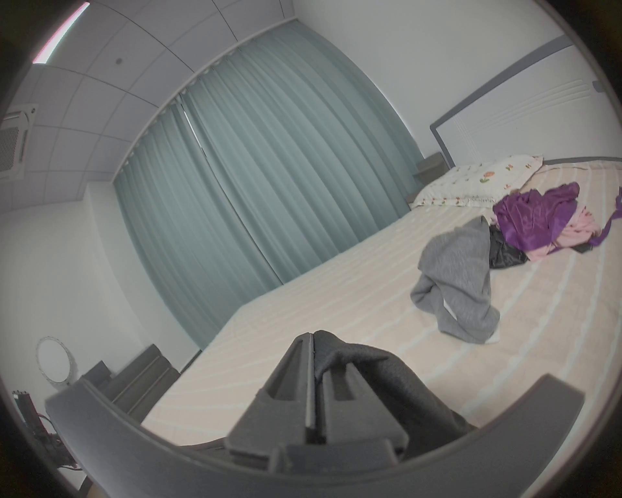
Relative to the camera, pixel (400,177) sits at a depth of 4.3 feet.
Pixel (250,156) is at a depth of 4.2 feet.
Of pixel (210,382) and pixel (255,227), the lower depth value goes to pixel (210,382).
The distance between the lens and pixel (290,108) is 3.9 feet.
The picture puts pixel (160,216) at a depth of 4.9 feet.
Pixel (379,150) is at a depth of 4.1 feet.
